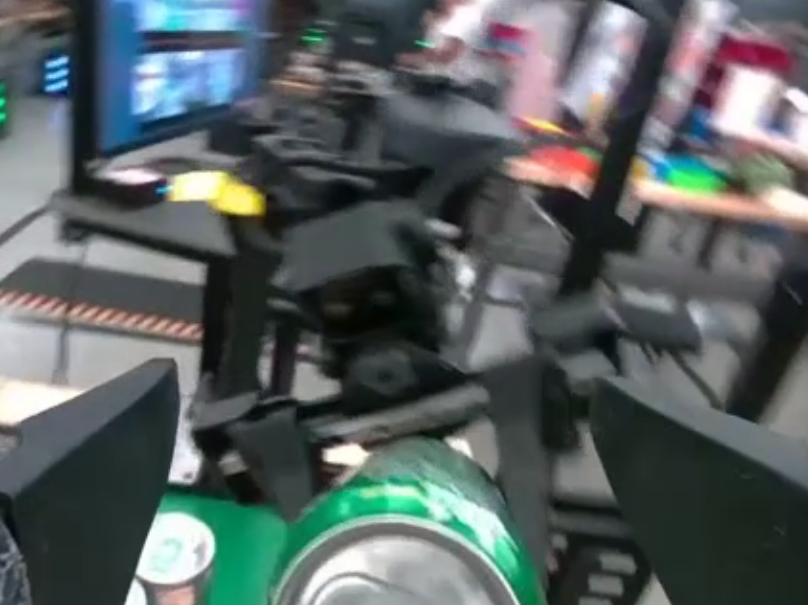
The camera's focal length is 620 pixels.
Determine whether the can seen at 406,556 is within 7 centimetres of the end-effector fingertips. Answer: Yes.
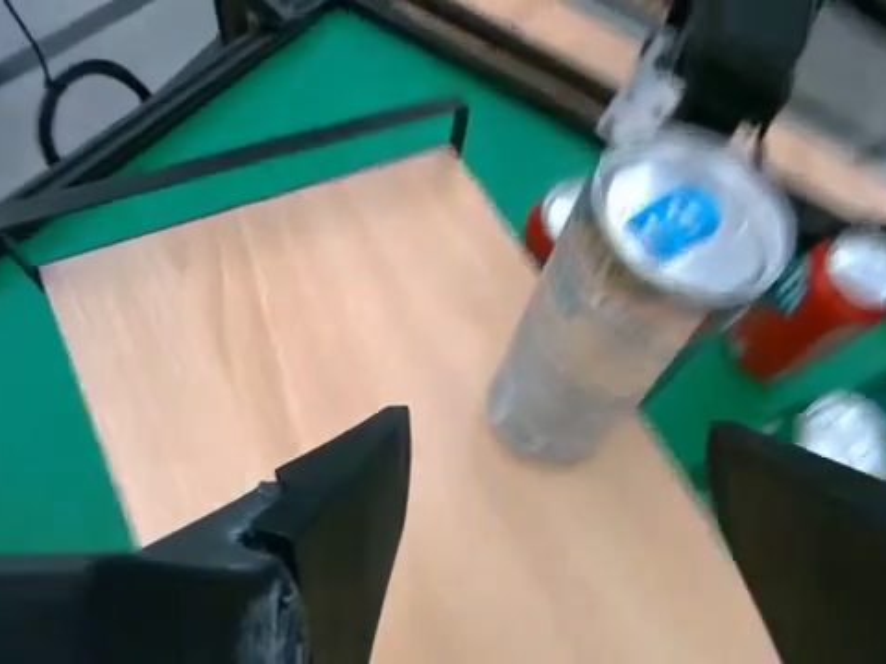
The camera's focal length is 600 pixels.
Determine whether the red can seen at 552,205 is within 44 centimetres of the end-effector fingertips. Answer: Yes.
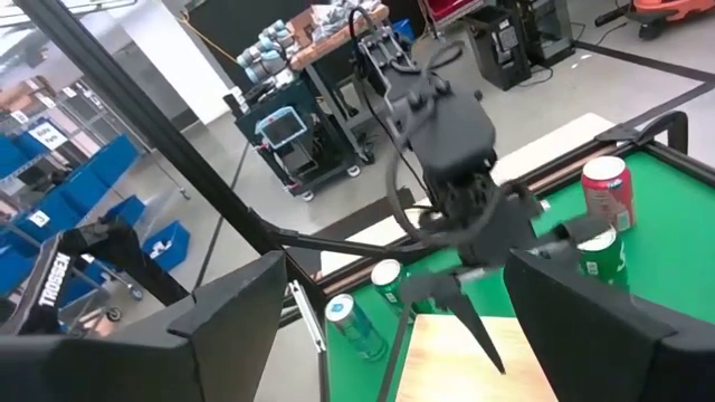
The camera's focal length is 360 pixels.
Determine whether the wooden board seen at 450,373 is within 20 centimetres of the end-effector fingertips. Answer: No.
